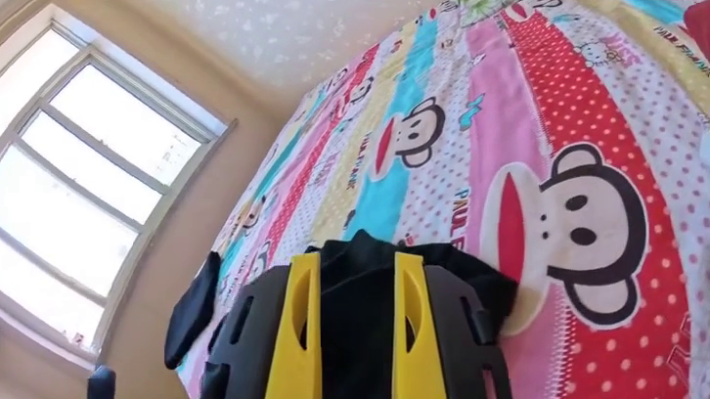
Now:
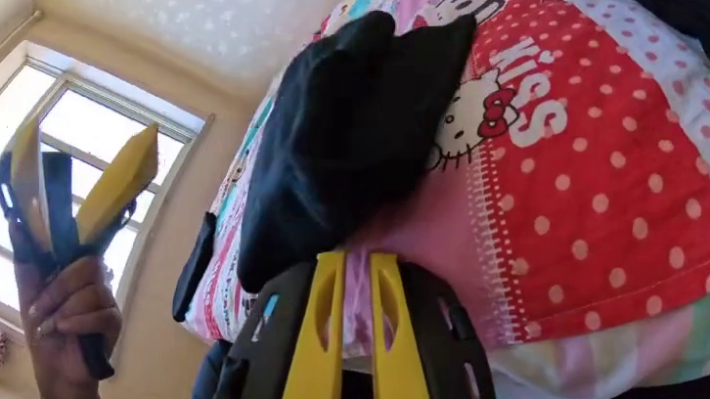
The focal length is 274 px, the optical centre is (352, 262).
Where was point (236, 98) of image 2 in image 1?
[263, 106]
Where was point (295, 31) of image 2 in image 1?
[338, 52]
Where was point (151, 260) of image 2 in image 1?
[149, 269]
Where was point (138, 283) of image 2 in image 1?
[133, 290]
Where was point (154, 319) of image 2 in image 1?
[145, 335]
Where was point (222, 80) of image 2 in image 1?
[252, 85]
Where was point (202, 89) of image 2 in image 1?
[230, 90]
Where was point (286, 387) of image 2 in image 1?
on the gripper
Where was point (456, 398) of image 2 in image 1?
on the gripper
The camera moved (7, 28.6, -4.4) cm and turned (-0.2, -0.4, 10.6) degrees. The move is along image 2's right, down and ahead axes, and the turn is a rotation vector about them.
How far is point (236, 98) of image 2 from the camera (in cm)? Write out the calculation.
In image 1: (263, 106)
Lens distortion: too large to triangulate
Depth ≈ 196.7 cm
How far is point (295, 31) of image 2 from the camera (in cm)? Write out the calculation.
In image 1: (338, 52)
Lens distortion: too large to triangulate
Depth ≈ 140.9 cm
